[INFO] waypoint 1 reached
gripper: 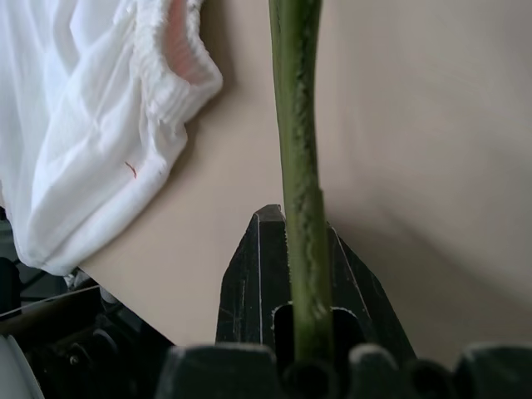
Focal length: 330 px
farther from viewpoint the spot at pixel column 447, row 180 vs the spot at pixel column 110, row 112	spot at pixel column 110, row 112
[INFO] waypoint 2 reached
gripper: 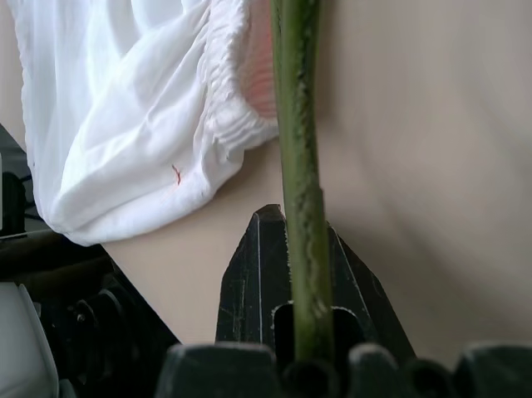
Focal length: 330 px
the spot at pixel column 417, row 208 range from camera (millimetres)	96
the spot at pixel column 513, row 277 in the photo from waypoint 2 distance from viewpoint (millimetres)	83
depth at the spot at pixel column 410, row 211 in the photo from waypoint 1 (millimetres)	99
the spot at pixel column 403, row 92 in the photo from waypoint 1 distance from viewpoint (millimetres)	99
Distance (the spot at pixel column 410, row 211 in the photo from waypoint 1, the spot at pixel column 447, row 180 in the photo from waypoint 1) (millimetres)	14
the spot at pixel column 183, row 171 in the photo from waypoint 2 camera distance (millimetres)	144
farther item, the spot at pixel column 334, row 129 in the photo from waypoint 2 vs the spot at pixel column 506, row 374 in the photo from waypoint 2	spot at pixel column 334, row 129 in the photo from waypoint 2
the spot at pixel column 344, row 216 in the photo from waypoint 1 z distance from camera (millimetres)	112
